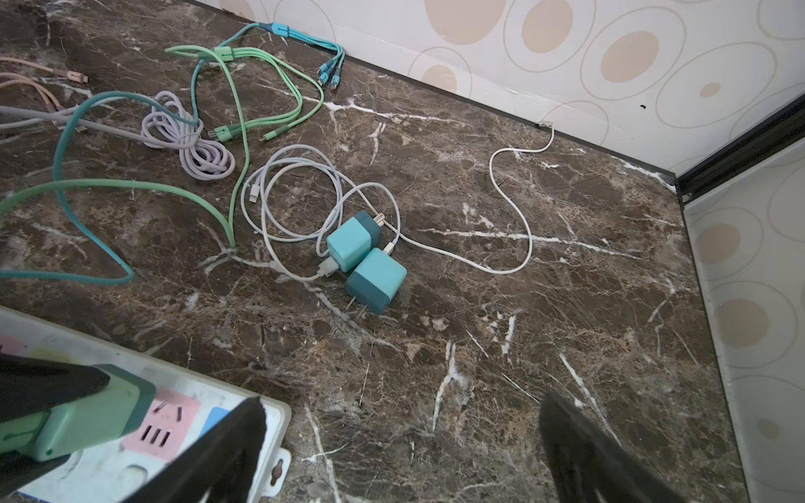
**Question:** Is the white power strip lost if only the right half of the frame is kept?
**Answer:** Yes

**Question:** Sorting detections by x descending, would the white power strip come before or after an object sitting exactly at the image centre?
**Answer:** After

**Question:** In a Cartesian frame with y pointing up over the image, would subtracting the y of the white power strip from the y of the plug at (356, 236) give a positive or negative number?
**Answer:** Positive

